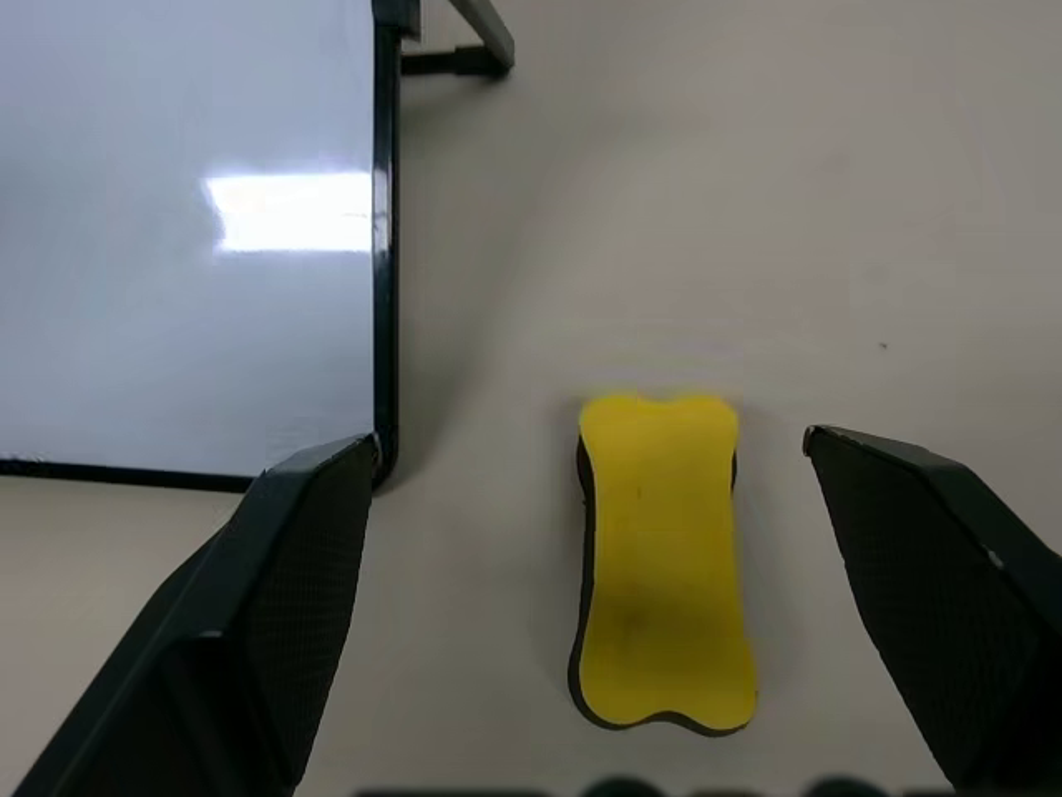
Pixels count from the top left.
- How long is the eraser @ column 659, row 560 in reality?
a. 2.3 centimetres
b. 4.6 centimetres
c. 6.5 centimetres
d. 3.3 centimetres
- c
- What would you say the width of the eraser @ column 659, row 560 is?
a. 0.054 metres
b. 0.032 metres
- b
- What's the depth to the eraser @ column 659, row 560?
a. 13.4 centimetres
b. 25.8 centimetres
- a
